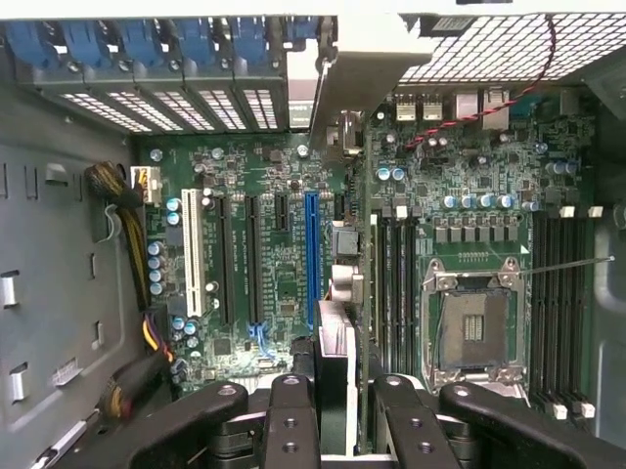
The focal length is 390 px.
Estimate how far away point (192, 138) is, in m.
0.264
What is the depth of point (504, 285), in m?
0.274
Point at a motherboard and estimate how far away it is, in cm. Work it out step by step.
Pixel: (240, 263)
Edges: (239, 136), (257, 378)
Span in pixels = sqrt((257 - 239)^2 + (378 - 136)^2) = 243 px
Real span ≈ 17.1 cm
Distance = focal length * real span / span in pixels = 390 * 17.1 / 243 = 27.4 cm
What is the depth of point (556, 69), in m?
0.215
